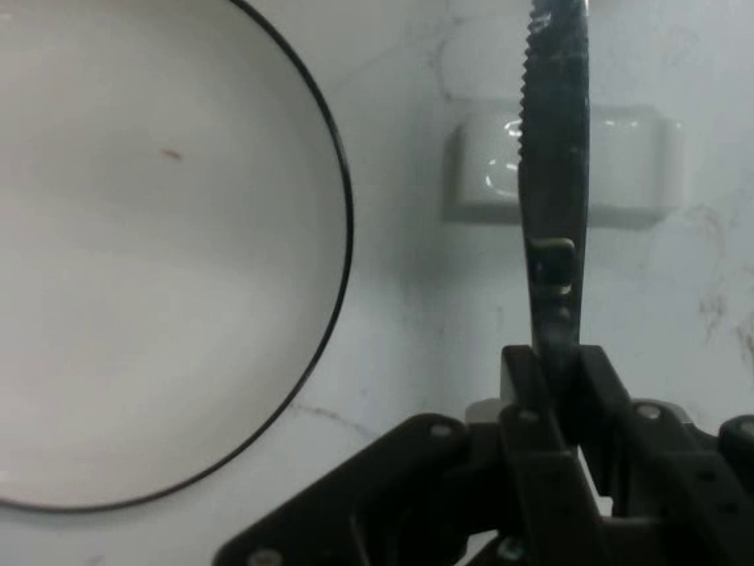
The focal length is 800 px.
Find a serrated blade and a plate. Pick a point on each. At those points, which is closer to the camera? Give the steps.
Serrated blade: at (556, 90), depth ≈ 16.7 cm
Plate: at (177, 195), depth ≈ 27.2 cm
Comparison: 16.7 < 27.2
Answer: serrated blade
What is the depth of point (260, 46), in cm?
26.2
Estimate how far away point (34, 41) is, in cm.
27.0
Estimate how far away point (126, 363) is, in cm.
26.9
